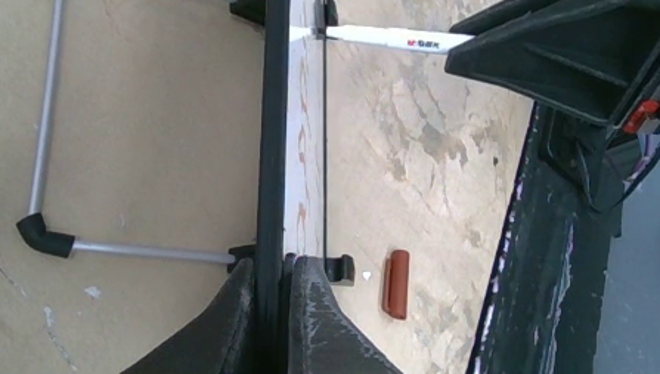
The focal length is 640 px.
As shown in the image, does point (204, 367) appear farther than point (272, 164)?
No

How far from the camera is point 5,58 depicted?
0.29 meters

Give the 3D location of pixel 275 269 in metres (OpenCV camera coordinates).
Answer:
(-0.011, 0.016, 0.124)

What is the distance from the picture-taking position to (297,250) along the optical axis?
0.486 ft

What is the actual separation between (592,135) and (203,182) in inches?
15.36

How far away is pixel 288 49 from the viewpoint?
147 mm

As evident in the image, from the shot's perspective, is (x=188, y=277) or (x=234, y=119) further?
(x=234, y=119)

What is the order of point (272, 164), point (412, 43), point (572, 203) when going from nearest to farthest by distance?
point (272, 164), point (412, 43), point (572, 203)

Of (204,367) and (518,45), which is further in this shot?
(518,45)

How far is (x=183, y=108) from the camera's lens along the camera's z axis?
34.2 centimetres

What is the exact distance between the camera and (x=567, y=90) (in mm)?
295

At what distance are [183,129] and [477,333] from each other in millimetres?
240

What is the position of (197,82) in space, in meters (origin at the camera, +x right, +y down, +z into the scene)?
(-0.074, -0.059, 0.351)

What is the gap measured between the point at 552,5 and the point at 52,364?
0.865ft

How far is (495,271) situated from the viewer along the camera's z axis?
18.19 inches

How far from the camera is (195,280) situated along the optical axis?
320 millimetres

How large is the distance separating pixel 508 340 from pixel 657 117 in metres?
0.22

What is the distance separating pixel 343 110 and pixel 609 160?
11.70 inches

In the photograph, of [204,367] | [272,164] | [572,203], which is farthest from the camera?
[572,203]

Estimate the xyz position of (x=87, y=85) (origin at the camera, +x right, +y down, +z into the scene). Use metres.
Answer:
(-0.121, -0.051, 0.312)

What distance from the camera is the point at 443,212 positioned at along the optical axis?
0.45 meters

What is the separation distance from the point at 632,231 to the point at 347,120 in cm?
32.5

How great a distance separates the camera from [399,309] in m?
0.39
